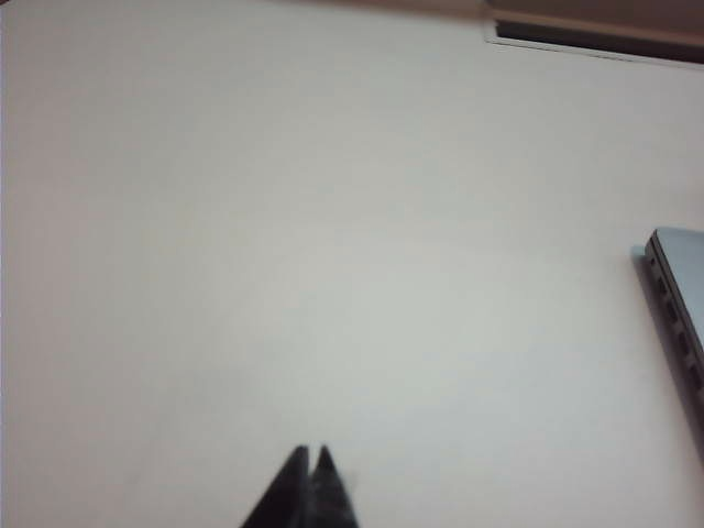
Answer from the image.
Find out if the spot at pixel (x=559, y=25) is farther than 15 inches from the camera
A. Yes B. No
A
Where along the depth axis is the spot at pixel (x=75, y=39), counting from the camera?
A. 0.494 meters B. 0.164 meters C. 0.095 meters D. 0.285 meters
A
